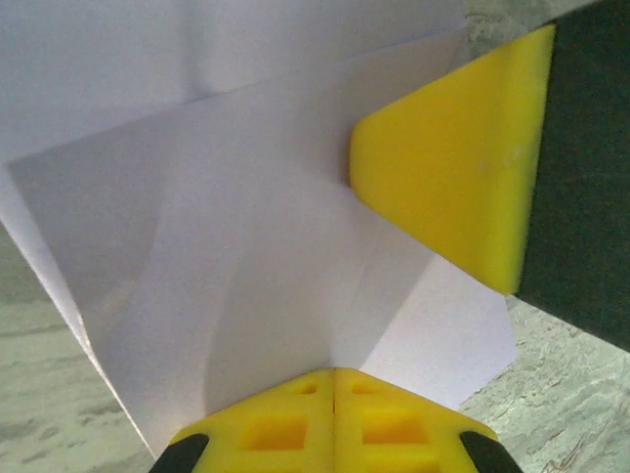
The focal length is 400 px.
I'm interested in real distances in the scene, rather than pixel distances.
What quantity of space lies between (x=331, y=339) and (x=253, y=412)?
0.98 inches

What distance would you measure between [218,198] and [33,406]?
44 millimetres

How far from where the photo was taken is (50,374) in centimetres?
6.3

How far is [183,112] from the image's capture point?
66 millimetres

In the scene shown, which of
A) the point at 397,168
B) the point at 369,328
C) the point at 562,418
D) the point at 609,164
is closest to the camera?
the point at 609,164

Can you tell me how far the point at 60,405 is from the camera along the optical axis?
0.213ft

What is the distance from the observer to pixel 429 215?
63 mm

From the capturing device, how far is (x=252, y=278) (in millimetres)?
77

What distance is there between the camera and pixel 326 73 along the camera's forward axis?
0.254ft

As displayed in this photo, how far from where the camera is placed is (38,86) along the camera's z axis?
55 mm

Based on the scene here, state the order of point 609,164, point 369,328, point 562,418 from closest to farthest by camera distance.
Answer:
1. point 609,164
2. point 369,328
3. point 562,418

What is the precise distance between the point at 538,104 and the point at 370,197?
0.109 ft

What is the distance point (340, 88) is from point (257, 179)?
0.025 metres

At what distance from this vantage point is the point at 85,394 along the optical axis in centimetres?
6.7

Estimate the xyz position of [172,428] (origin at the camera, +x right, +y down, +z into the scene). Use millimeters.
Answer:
(-27, 36, 75)

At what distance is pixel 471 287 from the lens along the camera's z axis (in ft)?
0.373

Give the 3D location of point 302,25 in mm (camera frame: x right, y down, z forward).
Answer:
(-2, -38, 73)

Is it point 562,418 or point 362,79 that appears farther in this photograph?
point 562,418

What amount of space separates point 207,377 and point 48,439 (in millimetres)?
26

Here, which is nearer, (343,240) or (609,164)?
(609,164)

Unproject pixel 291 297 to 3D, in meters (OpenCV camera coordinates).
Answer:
(-0.005, 0.012, 0.082)

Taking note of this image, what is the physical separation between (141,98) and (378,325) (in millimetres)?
69
